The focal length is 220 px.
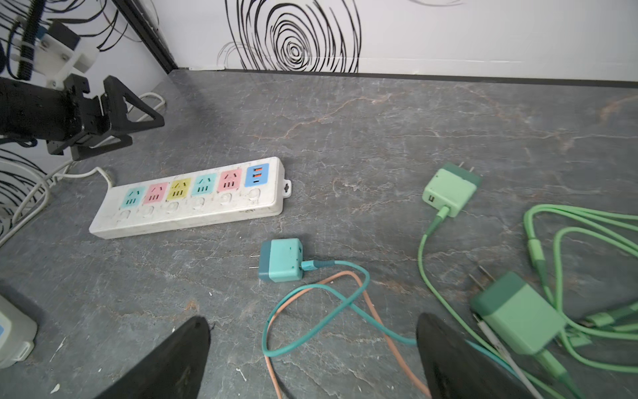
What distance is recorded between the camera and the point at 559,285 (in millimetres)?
186

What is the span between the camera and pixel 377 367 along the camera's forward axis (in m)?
0.202

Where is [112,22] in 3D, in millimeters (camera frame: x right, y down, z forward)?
(-497, -408, 552)

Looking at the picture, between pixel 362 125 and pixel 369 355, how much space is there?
28.8cm

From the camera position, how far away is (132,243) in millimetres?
345

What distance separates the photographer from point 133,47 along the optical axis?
599mm

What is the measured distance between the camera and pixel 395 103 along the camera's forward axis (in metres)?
0.363

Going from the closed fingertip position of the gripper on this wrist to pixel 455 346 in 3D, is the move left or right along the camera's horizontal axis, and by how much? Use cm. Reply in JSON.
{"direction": "right", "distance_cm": 4.7}

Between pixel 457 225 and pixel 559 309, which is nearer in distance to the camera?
pixel 559 309

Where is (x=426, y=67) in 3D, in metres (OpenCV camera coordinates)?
(0.206, -0.220, 0.403)

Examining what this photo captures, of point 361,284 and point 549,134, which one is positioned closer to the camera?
point 361,284

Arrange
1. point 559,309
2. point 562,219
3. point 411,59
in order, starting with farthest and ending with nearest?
point 411,59 > point 562,219 > point 559,309

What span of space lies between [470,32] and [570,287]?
1.129 feet

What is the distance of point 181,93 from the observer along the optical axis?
0.553m

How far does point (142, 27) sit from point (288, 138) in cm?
56.9

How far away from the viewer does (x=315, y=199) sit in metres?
0.306

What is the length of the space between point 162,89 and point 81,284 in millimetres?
471

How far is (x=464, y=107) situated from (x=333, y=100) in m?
0.205

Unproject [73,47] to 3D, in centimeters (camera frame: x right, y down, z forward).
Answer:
(-30.8, -18.2, 28.7)

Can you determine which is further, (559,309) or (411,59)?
(411,59)

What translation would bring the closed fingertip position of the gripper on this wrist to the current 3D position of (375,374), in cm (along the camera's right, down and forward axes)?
(5.6, 9.6, 10.5)

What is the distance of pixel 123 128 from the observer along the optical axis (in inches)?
11.20

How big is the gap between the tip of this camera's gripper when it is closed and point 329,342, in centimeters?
14.9

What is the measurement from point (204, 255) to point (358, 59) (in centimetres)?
43.3

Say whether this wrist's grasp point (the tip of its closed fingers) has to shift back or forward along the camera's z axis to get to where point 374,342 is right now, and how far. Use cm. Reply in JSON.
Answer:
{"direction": "forward", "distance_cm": 11.6}

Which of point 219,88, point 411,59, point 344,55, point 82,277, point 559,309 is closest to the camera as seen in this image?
point 559,309

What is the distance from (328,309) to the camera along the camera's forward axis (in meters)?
0.234
